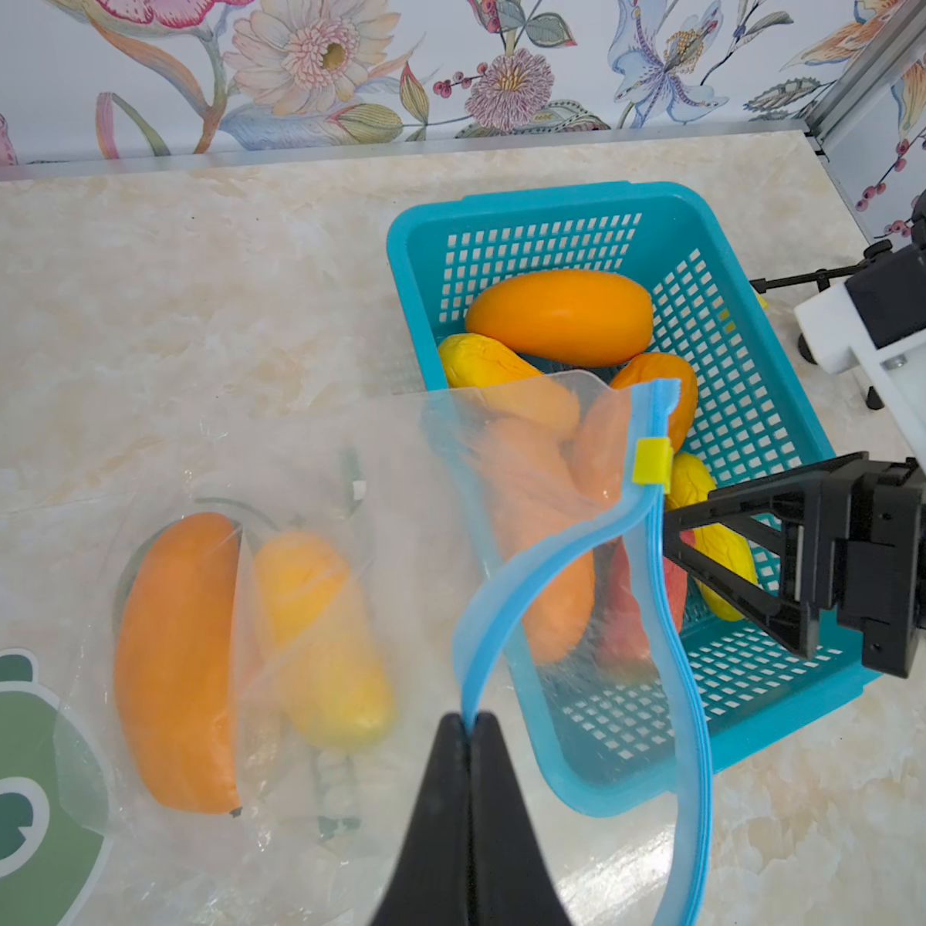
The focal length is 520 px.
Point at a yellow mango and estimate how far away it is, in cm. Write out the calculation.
Pixel: (480, 364)
Edges: (494, 410), (523, 359)
Size in pixels = sqrt((523 - 494)^2 + (410 - 359)^2) = 59 px
Physical size: about 4.3 cm
Distance from the camera = focal length * physical size / size in pixels = 520 * 4.3 / 59 = 37.9 cm
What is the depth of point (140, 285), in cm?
39.0
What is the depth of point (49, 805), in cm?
28.6
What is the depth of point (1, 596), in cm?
31.0
